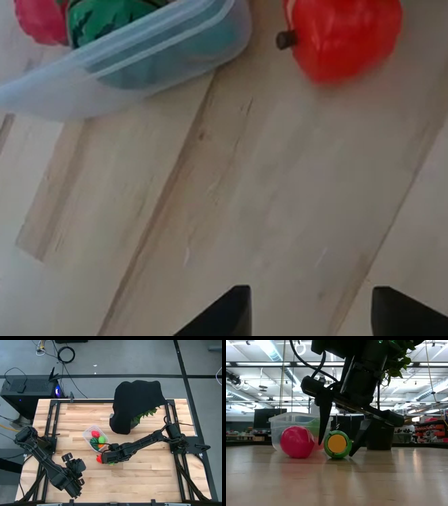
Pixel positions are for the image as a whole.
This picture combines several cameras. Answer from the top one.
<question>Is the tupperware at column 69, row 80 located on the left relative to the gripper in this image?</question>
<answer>yep</answer>
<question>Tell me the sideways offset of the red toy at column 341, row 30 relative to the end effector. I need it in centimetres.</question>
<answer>For the red toy at column 341, row 30: 2.3 centimetres to the right.</answer>
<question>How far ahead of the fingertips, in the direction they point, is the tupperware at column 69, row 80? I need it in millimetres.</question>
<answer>About 143 millimetres along the axis.</answer>
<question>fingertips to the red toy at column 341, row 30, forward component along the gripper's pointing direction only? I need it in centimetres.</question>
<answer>14.2 centimetres more.</answer>
